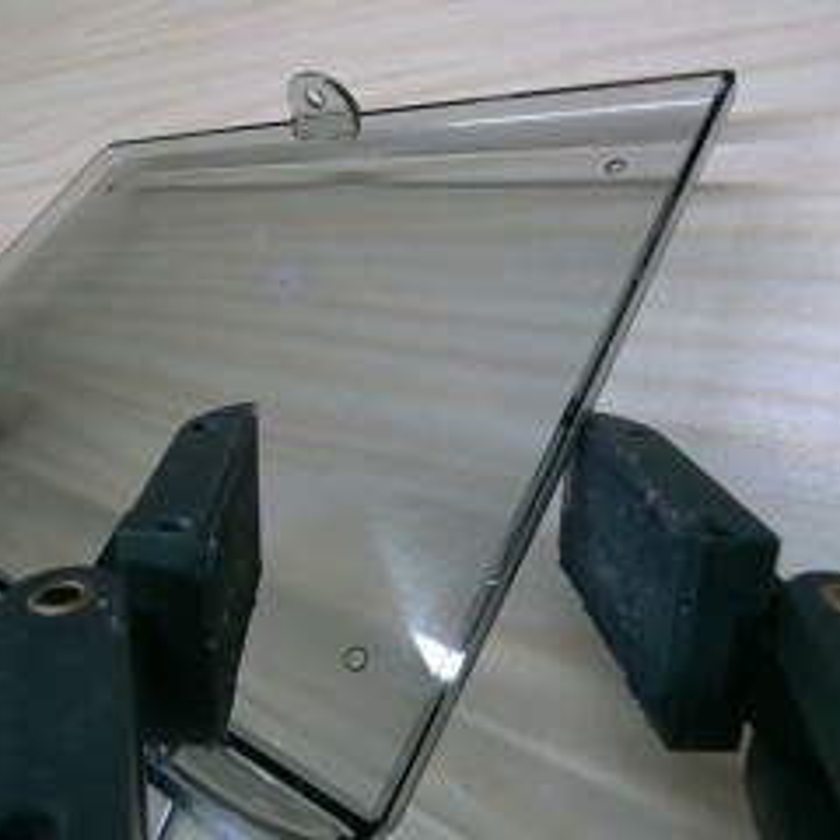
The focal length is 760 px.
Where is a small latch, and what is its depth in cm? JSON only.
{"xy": [320, 103], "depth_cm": 20.5}
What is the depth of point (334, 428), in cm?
16.0
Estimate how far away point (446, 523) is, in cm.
13.6
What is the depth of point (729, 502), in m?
0.07
